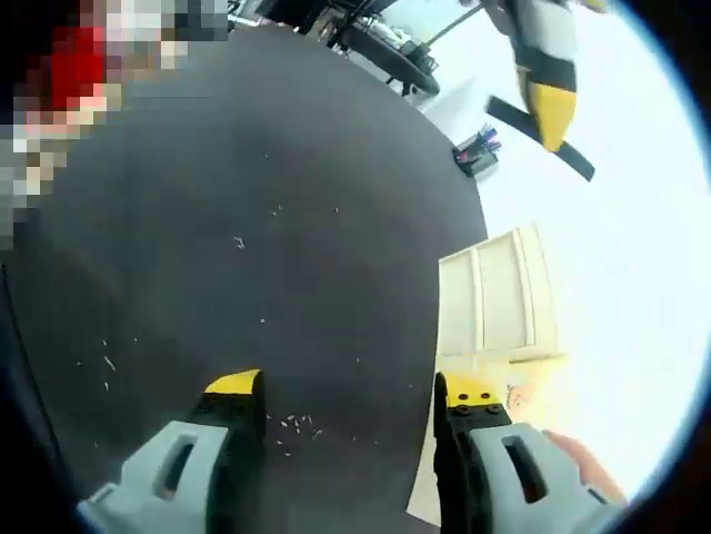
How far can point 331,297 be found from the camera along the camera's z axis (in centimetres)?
19.7

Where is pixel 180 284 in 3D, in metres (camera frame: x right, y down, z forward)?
(-0.118, 0.012, 0.128)

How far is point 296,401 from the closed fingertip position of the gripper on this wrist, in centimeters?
7.4

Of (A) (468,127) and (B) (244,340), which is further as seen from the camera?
(A) (468,127)

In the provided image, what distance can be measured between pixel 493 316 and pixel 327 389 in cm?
17.8

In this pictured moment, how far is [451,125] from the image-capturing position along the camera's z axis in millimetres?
744

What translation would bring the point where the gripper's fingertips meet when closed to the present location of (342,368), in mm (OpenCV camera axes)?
(-20, 29, 54)

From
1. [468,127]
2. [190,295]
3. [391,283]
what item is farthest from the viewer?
[468,127]

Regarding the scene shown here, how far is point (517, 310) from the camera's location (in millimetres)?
188

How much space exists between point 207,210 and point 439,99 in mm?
1206

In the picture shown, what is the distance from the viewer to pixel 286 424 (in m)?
0.14

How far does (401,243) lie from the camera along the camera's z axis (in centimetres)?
27.4

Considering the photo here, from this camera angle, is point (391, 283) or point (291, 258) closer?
point (291, 258)

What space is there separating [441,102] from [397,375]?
115.7 centimetres

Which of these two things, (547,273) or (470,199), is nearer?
(547,273)

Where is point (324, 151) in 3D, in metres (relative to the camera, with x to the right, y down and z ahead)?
(-0.033, -0.132, 0.248)

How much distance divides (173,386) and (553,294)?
311mm

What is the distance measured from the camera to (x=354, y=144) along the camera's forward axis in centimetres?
28.6

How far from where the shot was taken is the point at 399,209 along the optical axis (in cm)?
29.4

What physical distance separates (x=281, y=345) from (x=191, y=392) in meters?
0.08

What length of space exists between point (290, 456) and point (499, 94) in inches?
40.92

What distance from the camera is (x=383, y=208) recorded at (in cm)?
27.5

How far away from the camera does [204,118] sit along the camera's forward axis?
167 mm

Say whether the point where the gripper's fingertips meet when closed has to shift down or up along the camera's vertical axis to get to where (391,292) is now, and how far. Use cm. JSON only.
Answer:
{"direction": "up", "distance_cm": 2.9}

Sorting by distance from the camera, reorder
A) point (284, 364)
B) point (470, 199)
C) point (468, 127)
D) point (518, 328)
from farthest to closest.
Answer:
point (468, 127) > point (470, 199) > point (518, 328) > point (284, 364)

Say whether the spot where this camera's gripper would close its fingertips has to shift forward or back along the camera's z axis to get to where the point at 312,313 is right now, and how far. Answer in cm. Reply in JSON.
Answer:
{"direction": "forward", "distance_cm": 5.5}

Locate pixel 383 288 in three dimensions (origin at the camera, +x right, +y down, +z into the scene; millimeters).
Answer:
(30, 22, 235)
